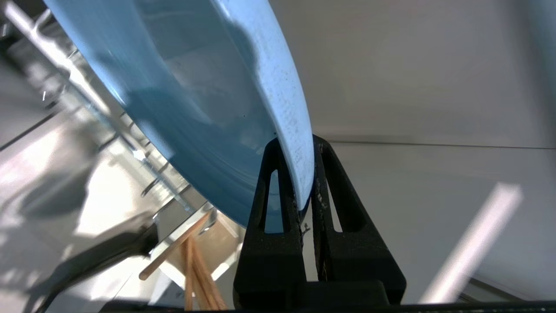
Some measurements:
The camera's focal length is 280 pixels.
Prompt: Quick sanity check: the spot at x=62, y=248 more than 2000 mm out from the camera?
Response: nope

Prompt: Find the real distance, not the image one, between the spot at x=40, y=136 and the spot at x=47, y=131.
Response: 21 mm

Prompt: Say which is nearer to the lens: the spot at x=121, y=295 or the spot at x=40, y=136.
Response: the spot at x=121, y=295

